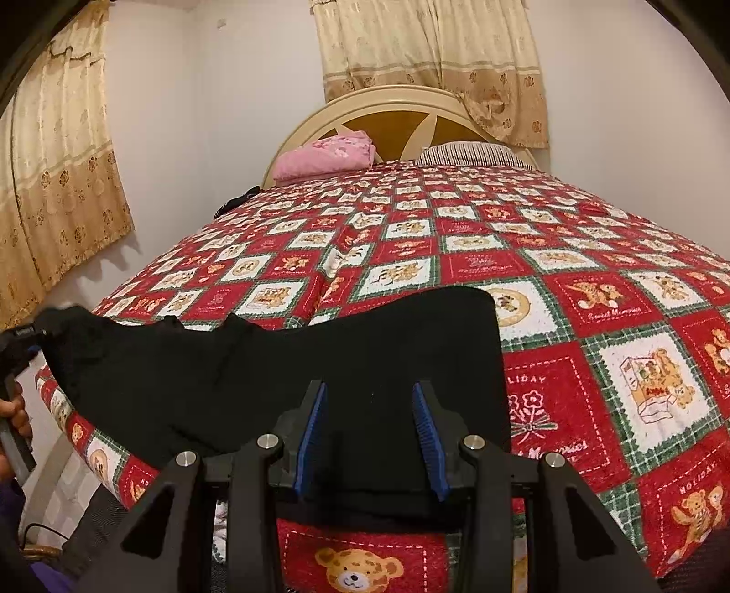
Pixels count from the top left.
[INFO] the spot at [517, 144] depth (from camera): 134 centimetres.
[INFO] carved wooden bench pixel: Not found.
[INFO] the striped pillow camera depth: 124 centimetres.
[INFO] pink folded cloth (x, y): [326, 152]
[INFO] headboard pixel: [388, 105]
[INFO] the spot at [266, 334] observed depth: 22 centimetres.
